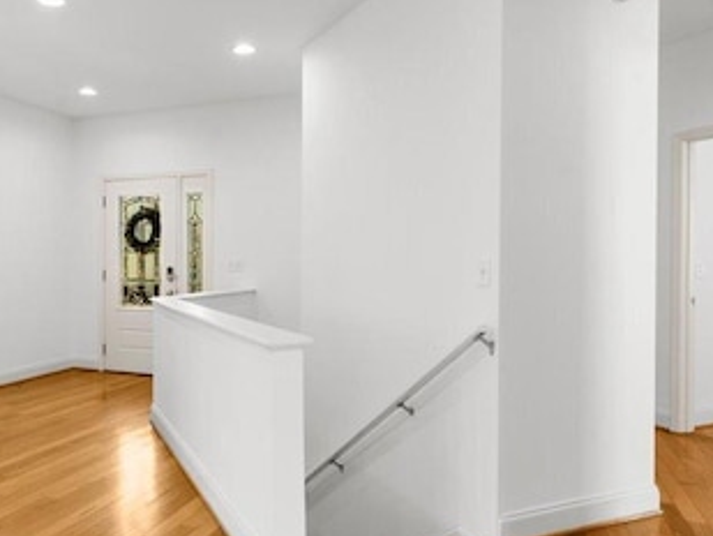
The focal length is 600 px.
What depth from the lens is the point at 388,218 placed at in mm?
3612

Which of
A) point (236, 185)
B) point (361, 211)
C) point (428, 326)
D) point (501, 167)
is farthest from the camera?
point (236, 185)

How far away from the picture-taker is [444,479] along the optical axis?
10.2 ft

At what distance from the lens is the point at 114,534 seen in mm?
2717

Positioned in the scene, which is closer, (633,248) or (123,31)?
(633,248)

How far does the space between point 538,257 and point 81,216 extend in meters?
5.69

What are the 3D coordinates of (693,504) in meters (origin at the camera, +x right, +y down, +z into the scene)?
(1.74, 1.24, 3.35)

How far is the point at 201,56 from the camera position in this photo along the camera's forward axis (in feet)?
16.0

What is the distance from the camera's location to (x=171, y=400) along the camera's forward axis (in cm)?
403

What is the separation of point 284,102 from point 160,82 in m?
1.31

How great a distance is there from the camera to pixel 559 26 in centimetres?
289

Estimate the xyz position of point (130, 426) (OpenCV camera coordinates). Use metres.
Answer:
(-1.78, 1.23, 4.49)

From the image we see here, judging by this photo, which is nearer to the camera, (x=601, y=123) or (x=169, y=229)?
(x=601, y=123)

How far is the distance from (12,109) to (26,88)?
525 mm

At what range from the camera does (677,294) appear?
15.0 ft

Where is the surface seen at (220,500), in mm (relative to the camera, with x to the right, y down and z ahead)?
(-697, 1159, 2933)

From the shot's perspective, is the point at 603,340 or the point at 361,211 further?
the point at 361,211

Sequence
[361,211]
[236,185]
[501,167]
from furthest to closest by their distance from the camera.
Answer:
[236,185] → [361,211] → [501,167]

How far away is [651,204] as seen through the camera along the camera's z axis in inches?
126

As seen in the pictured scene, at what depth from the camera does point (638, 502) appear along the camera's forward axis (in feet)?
10.3

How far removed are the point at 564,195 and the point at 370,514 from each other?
2178 millimetres

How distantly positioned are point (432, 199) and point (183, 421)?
2077 millimetres

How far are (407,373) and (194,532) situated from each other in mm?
1383
